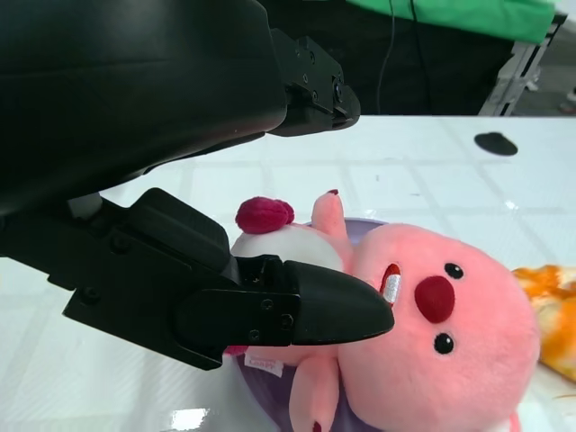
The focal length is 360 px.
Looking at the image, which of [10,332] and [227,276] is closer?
[227,276]

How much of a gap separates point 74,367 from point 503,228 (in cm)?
41.0

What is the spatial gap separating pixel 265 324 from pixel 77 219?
5.1 centimetres

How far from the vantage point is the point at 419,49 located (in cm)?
72.7

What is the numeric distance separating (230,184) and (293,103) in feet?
0.92

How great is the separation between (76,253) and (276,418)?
0.19 metres

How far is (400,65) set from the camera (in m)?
0.74

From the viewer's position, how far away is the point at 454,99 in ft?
2.67

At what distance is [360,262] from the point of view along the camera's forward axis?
204mm

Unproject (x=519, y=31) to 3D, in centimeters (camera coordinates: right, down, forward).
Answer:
(45.4, -37.1, 70.7)

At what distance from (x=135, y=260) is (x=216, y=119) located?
0.04 m

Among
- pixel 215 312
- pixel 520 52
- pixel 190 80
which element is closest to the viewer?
pixel 190 80

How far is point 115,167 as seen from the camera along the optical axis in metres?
0.06

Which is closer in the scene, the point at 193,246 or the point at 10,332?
the point at 193,246

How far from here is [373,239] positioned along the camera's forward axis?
8.21 inches

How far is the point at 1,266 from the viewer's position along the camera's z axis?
0.29 m

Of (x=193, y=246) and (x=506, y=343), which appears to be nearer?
(x=193, y=246)

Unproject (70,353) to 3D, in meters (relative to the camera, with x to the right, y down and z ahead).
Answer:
(-0.156, 0.096, 0.248)

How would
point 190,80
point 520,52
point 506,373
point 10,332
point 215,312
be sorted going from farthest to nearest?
point 520,52 → point 10,332 → point 506,373 → point 215,312 → point 190,80

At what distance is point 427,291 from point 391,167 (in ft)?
0.96

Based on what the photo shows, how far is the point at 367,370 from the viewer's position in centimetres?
16.2

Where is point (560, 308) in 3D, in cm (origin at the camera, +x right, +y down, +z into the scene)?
(19.8, 6.8, 26.1)

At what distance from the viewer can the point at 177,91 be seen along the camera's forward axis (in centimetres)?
6.5
